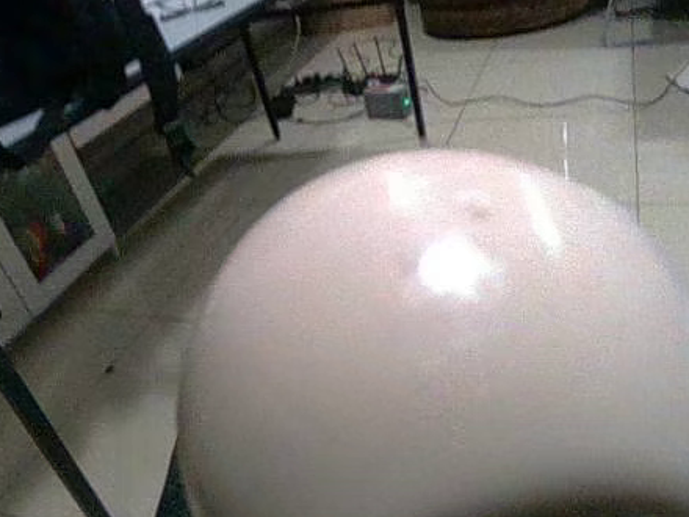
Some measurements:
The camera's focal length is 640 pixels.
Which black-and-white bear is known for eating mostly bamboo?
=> The giant panda is known for eating mostly bamboo.
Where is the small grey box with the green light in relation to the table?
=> On the floor, by a table leg
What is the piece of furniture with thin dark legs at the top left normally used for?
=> It is a table, normally used for putting things on or working at.
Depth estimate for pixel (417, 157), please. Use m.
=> about 0.088m
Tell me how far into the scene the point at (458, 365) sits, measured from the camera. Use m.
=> about 0.064m
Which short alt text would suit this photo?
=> A large, shiny, pale rounded object fills the foreground of a room with a tiled floor.
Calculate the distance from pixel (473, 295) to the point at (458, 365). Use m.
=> about 0.008m
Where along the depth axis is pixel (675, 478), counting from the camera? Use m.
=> about 0.068m
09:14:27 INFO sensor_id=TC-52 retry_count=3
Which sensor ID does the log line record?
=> The log line records the sensor ID TC-52.
